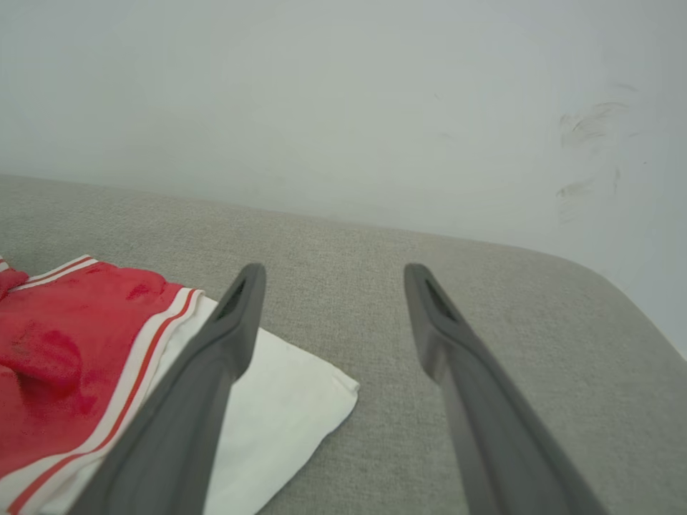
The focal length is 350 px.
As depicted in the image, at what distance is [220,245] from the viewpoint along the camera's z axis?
30.7cm

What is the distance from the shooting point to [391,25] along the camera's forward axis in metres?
0.426

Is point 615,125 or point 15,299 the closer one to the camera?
point 15,299

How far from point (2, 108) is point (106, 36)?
235mm

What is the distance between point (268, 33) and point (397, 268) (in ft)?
1.160

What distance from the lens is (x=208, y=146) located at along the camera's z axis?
1.715 ft

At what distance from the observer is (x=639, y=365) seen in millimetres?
270

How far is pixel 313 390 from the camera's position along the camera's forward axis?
7.82 inches

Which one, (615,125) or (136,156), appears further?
(136,156)

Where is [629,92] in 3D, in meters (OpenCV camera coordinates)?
(0.372, -0.215, 0.446)

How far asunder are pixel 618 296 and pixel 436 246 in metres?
0.195

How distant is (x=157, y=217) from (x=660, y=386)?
17.74 inches

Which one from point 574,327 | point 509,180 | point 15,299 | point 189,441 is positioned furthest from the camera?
point 509,180

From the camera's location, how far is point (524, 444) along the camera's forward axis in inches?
2.29

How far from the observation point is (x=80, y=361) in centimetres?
17.3

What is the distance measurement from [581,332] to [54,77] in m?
0.732

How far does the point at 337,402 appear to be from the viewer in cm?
19.5

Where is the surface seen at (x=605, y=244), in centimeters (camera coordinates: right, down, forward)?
(42.6, -2.0, 56.7)

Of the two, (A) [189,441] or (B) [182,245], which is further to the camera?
(B) [182,245]

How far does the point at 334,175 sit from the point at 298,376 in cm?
38.6

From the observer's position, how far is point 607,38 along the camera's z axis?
417 millimetres

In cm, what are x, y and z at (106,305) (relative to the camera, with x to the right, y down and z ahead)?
(-14.9, 3.0, 21.1)

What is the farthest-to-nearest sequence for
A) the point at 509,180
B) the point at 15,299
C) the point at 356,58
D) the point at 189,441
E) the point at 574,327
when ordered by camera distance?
the point at 509,180, the point at 356,58, the point at 574,327, the point at 15,299, the point at 189,441
